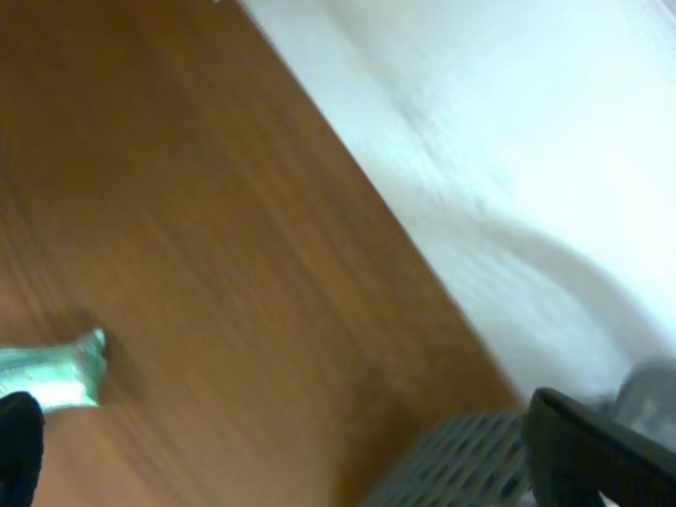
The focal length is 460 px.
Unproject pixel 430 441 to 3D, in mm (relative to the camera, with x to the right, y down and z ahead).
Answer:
(100, 206, 512)

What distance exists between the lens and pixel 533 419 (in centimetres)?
9.3

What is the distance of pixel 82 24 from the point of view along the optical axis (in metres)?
0.52

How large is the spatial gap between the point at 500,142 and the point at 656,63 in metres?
0.14

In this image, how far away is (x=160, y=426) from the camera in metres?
0.44

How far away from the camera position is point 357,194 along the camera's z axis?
61.8cm

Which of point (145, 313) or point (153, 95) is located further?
point (153, 95)

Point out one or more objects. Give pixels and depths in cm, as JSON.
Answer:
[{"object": "white wall", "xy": [554, 167], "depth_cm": 43.6}]

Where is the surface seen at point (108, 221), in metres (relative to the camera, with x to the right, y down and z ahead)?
(-0.247, -0.034, 0.474)

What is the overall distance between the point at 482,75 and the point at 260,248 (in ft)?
0.96

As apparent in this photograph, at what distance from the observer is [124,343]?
1.475 feet

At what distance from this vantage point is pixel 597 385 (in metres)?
0.53

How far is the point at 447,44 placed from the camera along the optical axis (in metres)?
0.45

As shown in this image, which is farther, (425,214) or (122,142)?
(425,214)

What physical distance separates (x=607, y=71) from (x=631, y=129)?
4.9 cm

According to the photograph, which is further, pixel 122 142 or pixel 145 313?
pixel 122 142

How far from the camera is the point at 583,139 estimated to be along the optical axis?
0.41 metres

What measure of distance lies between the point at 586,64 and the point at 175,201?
413 millimetres
